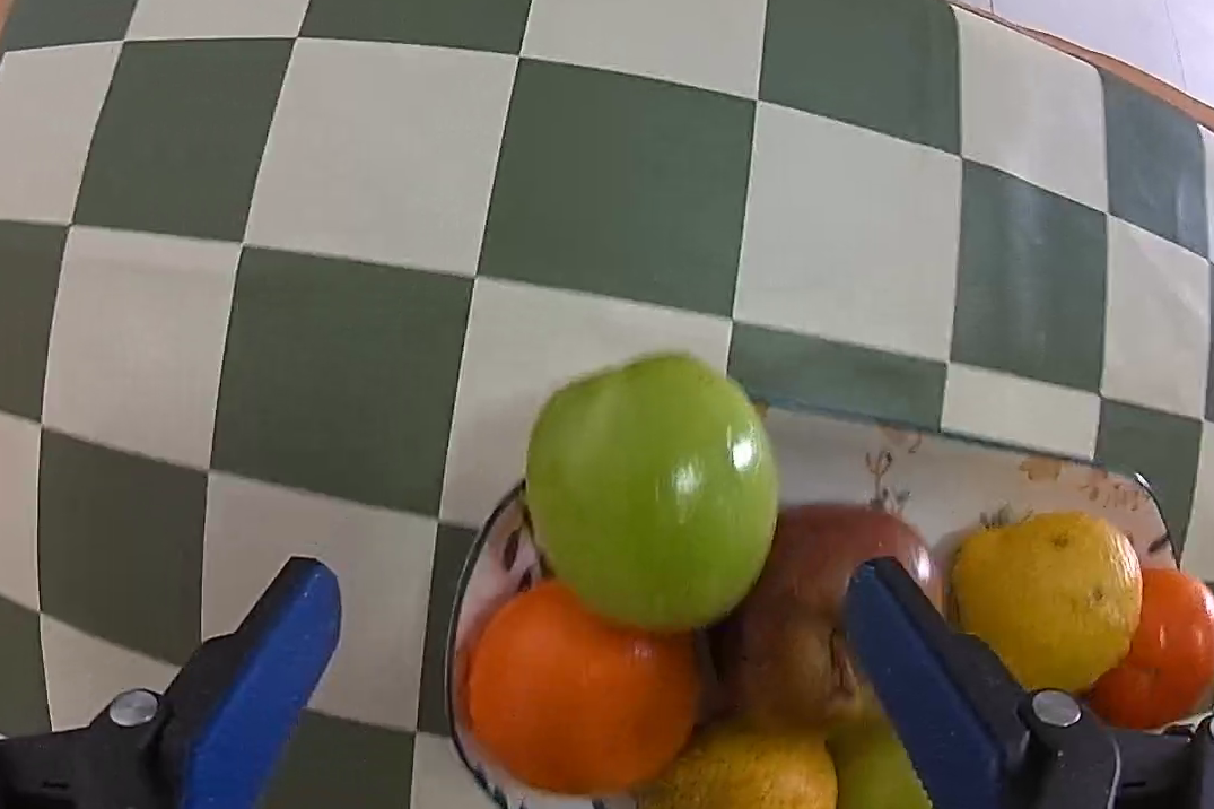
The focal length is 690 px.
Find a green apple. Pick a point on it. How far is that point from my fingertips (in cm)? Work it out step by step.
Where the fingertips would meet: at (588, 549), depth ~ 13.1 cm
Green apple: at (648, 460), depth ~ 13.4 cm
Ahead = object depth - fingertip depth = 13.4 - 13.1 = 0.3 cm
Right of the fingertips ~ 1.2 cm
Down from the fingertips ~ -1.7 cm
Total distance = sqrt(ahead**2 + right**2 + down**2) = sqrt(0.3**2 + 1.2**2 + (-1.7)**2) = 2.1 cm
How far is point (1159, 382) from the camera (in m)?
0.223
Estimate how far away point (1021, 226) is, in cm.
22.0
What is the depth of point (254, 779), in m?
0.075
